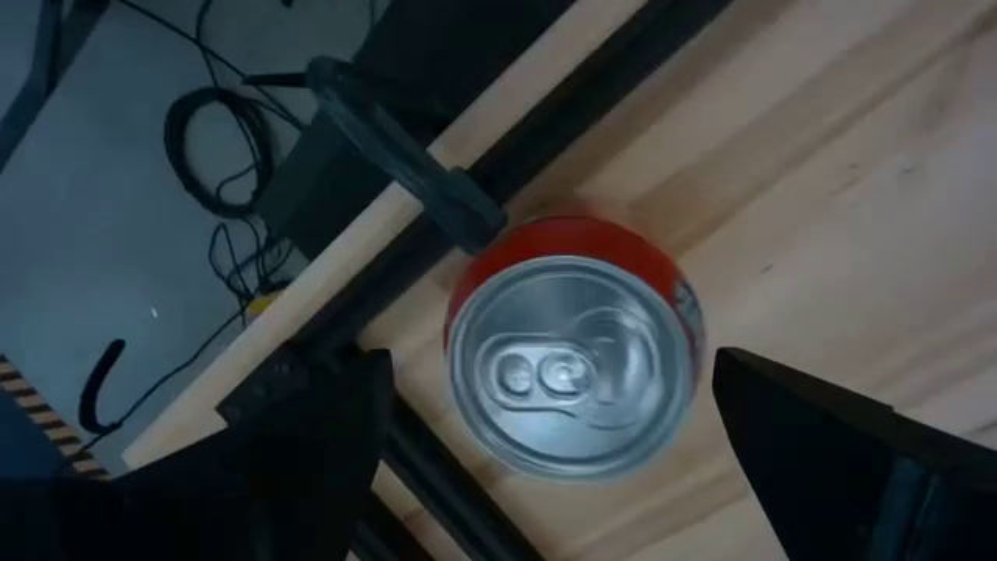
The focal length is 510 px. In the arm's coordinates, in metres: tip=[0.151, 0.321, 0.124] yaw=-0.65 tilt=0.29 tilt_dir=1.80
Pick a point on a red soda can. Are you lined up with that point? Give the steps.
Red soda can: pixel (569, 366)
Where the gripper would land: (551, 369)
Error right in the image ≈ 0.004 m
Error up in the image ≈ 0.002 m
Image right, in the arm's axes = (cos(yaw), sin(yaw)) = (cos(-0.65), sin(-0.65)) = (0.796, -0.605)
Image up, in the arm's axes = (-sin(yaw), cos(yaw)) = (0.605, 0.796)
Move = error right · image right + error up · image up = 0.004 · (0.796, -0.605) + 0.002 · (0.605, 0.796) = (0.004, -0.001) m
Goal = tip + move = (0.151, 0.321) + (0.004, -0.001) = (0.155, 0.320) m
Length of the move = √(0.004² + (-0.001)²) = 0.004 m
Lined up (within 0.02 m)? 0.004 < 0.02, so yes
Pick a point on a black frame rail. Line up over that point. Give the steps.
Black frame rail: pixel (549, 119)
Where the gripper would land: (551, 369)
Error right in the image ≈ -0.015 m
Error up in the image ≈ 0.069 m
Image right, in the arm's axes = (cos(yaw), sin(yaw)) = (cos(-0.65), sin(-0.65)) = (0.796, -0.605)
Image up, in the arm's axes = (-sin(yaw), cos(yaw)) = (0.605, 0.796)
Move = error right · image right + error up · image up = -0.015 · (0.796, -0.605) + 0.069 · (0.605, 0.796) = (0.030, 0.064) m
Goal = tip + move = (0.151, 0.321) + (0.030, 0.064) = (0.181, 0.385) m
Length of the move = √(0.030² + 0.064²) = 0.071 m
Lined up before moving (within 0.02 m)? 0.071 ≥ 0.02, so no
